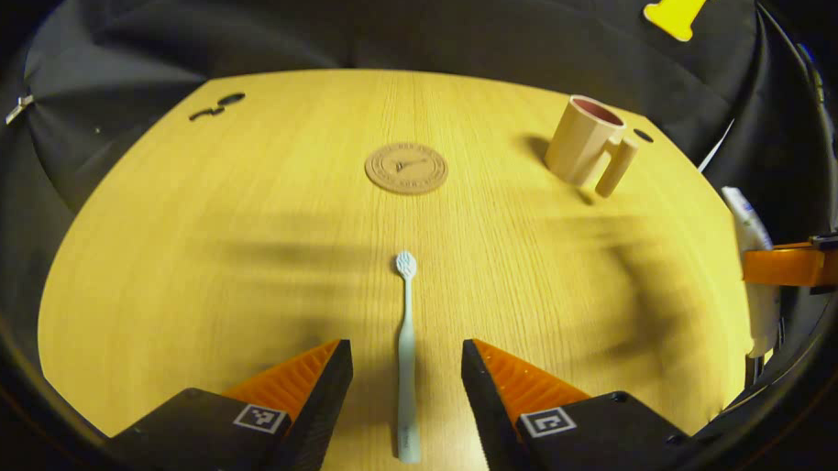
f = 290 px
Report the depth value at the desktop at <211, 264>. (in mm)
About 203 mm
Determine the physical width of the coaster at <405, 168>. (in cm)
About 8.9 cm
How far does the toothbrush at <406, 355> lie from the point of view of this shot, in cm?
About 17.3 cm
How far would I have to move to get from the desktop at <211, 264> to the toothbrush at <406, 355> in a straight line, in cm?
About 17.7 cm
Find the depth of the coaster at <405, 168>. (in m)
About 0.304 m
